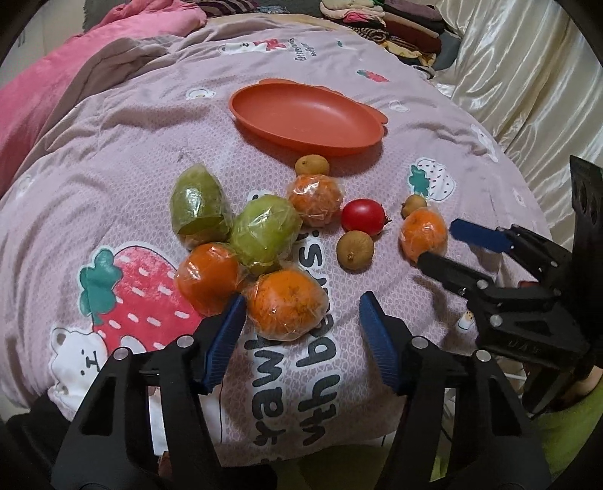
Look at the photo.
Which has the larger depth value, the pink strawberry-print quilt at (124,158) or point (298,296)?
Options: point (298,296) | the pink strawberry-print quilt at (124,158)
Answer: the pink strawberry-print quilt at (124,158)
What's the depth of the empty orange plate at (301,113) in this frame?
Options: 371 mm | 138 mm | 226 mm | 84 mm
Answer: 226 mm
what is distance of the red tomato at (362,215) to the camera
Options: 242 mm | 162 mm | 108 mm
Answer: 162 mm
Checking: how far is point (362,319) from my camera right now?
Options: 117 mm | 197 mm | 70 mm | 42 mm
Answer: 117 mm
